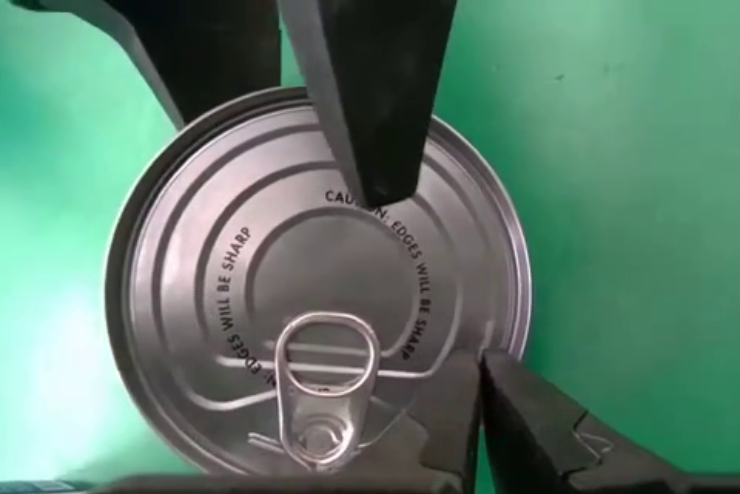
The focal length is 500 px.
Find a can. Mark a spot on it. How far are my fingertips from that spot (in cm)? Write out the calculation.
Where the fingertips would meet: at (480, 369), depth ≈ 11.0 cm
Can: at (250, 247), depth ≈ 10.1 cm
Forward = object depth - fingertip depth = 10.1 - 11.0 = -0.9 cm
Right of the fingertips ≈ -4.7 cm
Down from the fingertips ≈ -2.6 cm
Total distance = √(forward² + right² + down²) = √((-0.9)² + (-4.7)² + (-2.6)²) = 5.4 cm
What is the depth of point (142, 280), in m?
0.097
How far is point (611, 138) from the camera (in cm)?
14.6
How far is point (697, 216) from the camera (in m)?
0.133
